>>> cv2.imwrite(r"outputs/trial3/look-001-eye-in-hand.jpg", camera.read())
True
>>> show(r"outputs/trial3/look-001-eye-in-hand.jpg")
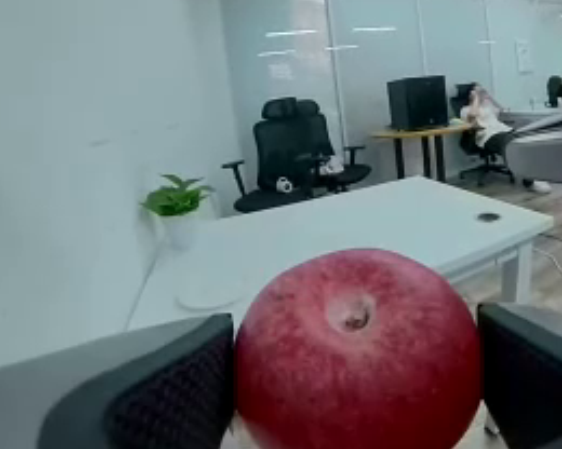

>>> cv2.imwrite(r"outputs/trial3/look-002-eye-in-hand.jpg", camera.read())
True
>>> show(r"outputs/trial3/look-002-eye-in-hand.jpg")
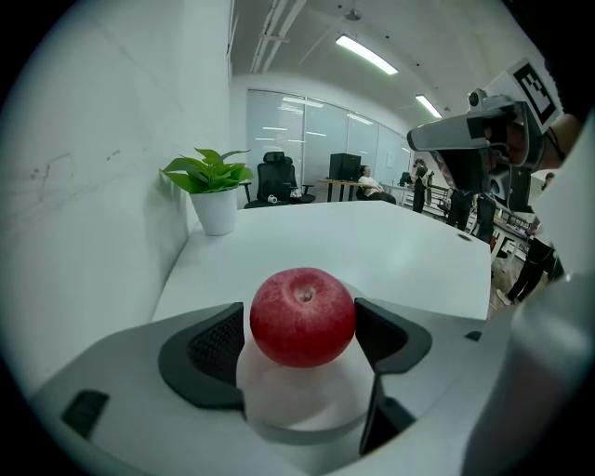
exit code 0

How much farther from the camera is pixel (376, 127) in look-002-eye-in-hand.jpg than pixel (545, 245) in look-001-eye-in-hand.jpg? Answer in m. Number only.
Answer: 1.15
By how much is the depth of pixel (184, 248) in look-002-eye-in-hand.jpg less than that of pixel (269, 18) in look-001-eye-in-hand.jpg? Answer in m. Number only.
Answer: 2.63
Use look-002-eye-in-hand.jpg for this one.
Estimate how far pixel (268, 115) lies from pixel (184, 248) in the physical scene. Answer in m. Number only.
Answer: 2.88
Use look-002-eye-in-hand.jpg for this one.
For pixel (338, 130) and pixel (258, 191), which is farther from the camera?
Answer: pixel (338, 130)
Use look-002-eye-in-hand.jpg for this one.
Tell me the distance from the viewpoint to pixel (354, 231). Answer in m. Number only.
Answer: 0.34
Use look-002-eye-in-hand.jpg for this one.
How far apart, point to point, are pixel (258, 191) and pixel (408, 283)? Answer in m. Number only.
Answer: 2.22
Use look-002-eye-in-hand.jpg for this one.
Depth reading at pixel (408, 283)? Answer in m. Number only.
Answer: 0.17
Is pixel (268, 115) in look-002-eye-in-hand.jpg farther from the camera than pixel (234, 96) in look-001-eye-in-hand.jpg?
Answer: Nope.
